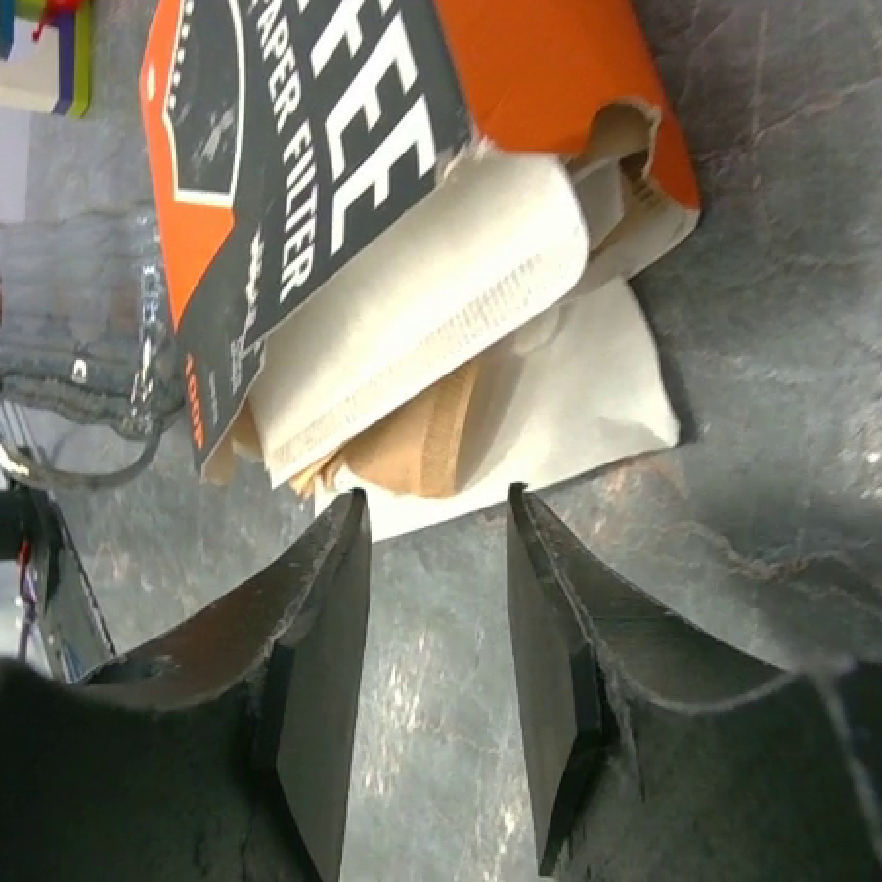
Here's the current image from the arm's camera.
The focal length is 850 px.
Input: 0.04 m forward along the gripper axis — would that still leave it short of the orange box @ 360,65?
Output: yes
Input: If I wanted my jaws lined up with the orange box @ 360,65, how far would I slide sideways? Reply in plain English.
Output: Approximately 0.013 m to the left.
